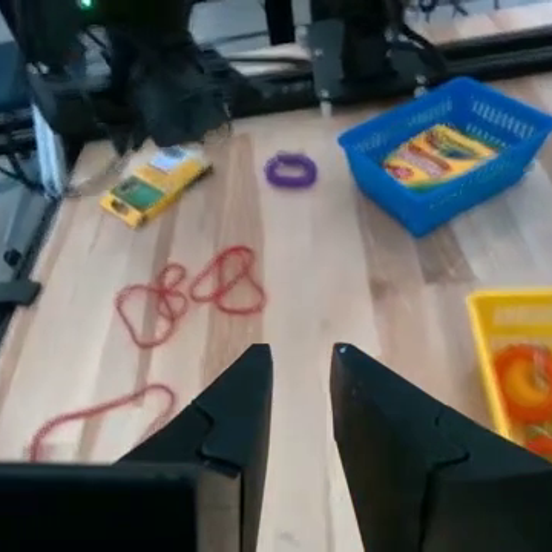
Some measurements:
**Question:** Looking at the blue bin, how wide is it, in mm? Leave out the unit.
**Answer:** 158

